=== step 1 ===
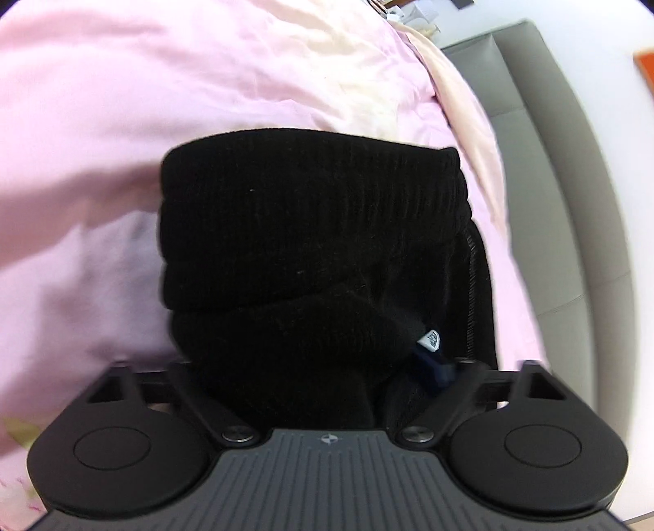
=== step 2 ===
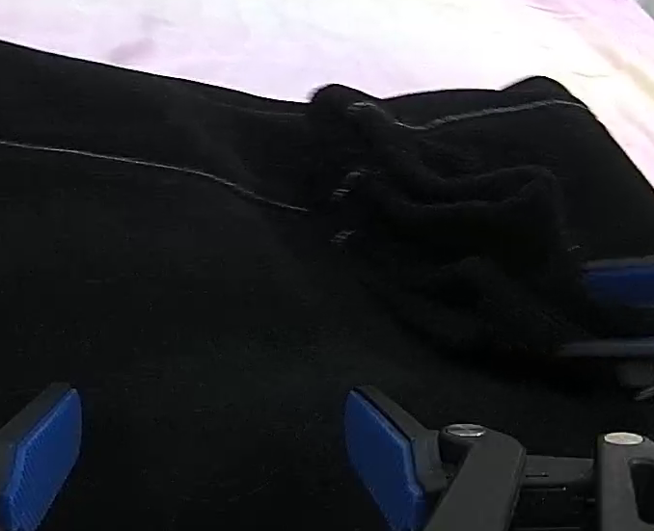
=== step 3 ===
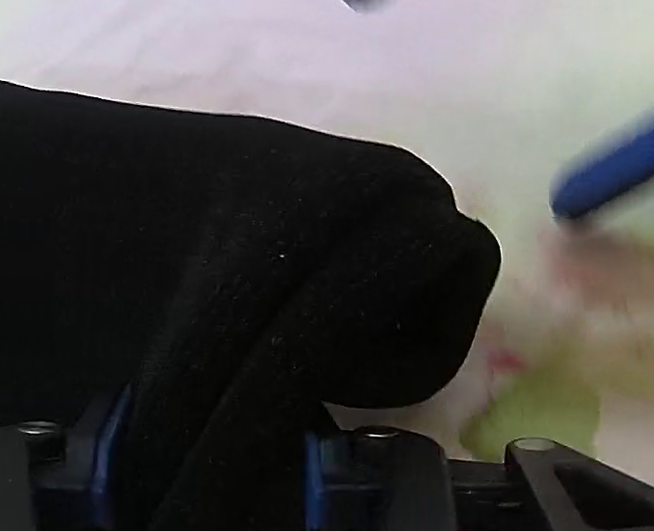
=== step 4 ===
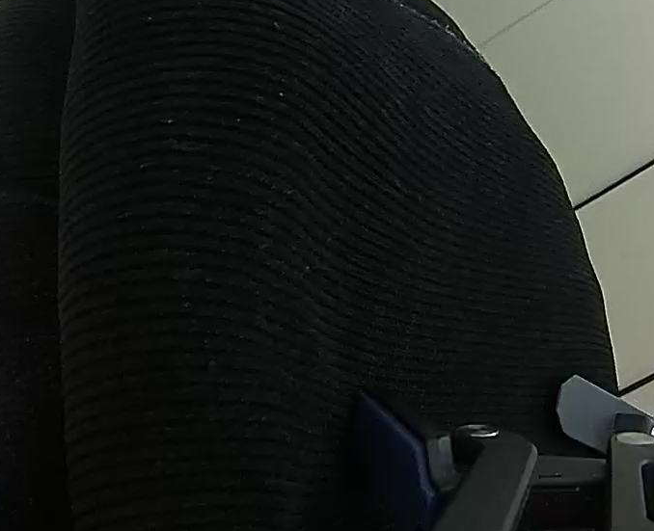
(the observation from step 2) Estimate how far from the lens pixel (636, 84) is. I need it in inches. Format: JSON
{"result_in": 30.9}

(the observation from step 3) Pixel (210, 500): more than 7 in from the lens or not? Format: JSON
{"result": false}

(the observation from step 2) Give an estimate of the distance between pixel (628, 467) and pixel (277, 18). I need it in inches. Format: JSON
{"result_in": 17.3}

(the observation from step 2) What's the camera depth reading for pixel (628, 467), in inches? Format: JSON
{"result_in": 3.5}

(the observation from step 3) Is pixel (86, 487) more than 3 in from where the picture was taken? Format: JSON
{"result": true}

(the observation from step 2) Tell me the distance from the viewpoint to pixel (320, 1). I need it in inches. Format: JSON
{"result_in": 20.7}

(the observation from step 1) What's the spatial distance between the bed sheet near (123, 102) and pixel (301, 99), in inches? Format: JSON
{"result_in": 5.5}

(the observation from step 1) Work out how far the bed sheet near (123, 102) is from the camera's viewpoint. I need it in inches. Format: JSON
{"result_in": 4.0}

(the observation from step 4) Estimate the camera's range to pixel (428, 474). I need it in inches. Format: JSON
{"result_in": 4.1}

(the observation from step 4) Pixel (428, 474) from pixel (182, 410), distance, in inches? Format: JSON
{"result_in": 1.5}

